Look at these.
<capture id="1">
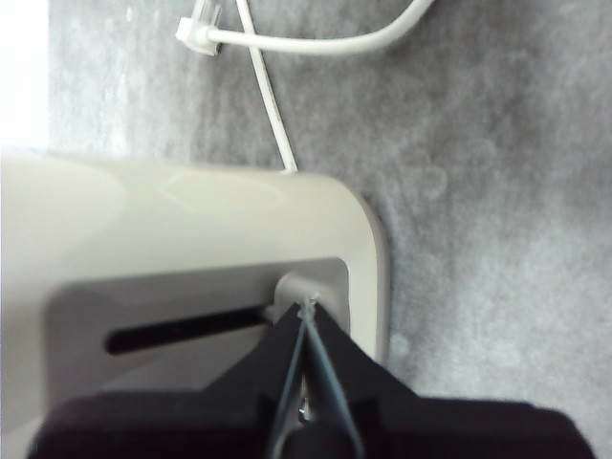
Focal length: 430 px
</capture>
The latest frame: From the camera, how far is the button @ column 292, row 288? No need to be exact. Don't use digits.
One hundred fifty-eight millimetres
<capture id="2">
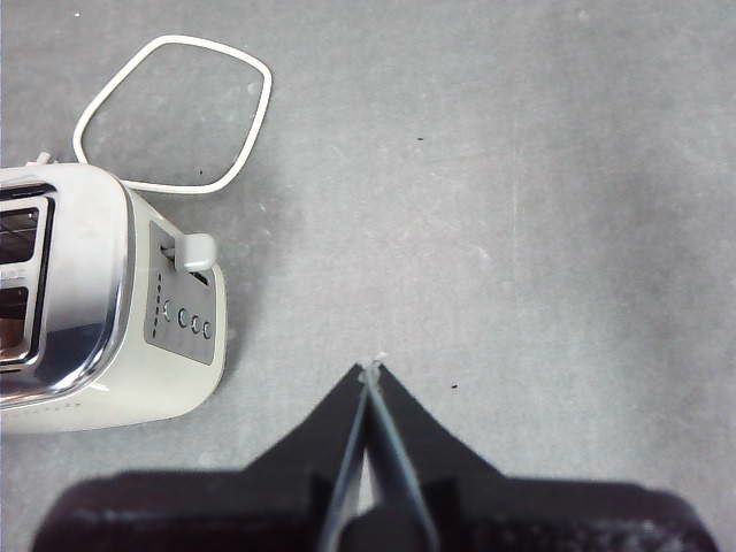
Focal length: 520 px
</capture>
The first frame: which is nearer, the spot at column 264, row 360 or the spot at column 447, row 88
The spot at column 264, row 360
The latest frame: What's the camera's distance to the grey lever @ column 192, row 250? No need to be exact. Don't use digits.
Three hundred fifty-four millimetres
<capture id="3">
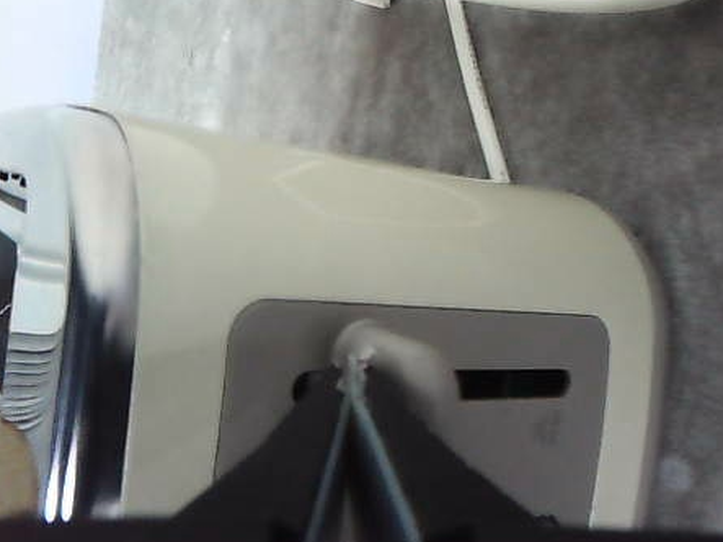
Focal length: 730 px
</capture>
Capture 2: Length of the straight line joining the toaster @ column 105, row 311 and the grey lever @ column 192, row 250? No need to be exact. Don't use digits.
Seventy-three millimetres
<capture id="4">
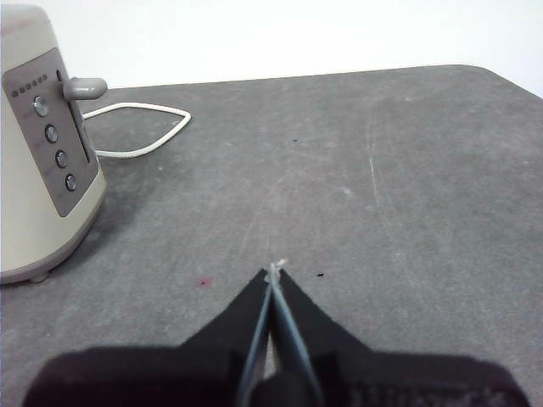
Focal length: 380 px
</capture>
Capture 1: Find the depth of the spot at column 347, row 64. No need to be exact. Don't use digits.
Two hundred forty millimetres
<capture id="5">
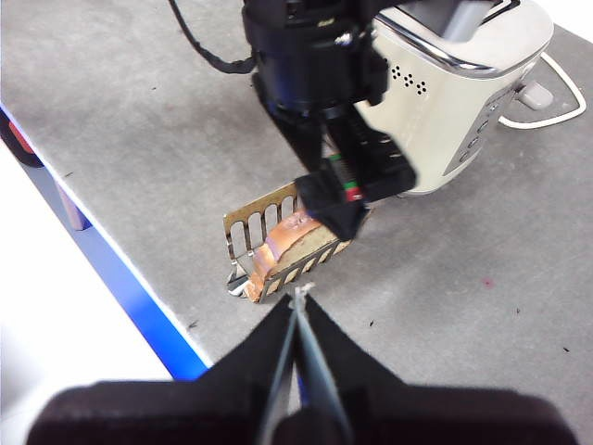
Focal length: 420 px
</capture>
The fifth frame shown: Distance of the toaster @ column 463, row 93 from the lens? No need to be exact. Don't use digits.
Three hundred forty-one millimetres
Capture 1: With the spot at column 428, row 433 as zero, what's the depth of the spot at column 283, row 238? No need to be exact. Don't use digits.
One hundred seven millimetres
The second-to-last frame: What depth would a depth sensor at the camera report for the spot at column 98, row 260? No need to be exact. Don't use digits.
Three hundred nineteen millimetres
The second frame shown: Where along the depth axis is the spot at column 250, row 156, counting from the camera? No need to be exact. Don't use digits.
Five hundred thirty-two millimetres
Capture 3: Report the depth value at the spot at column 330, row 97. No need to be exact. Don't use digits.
Four hundred twenty-eight millimetres
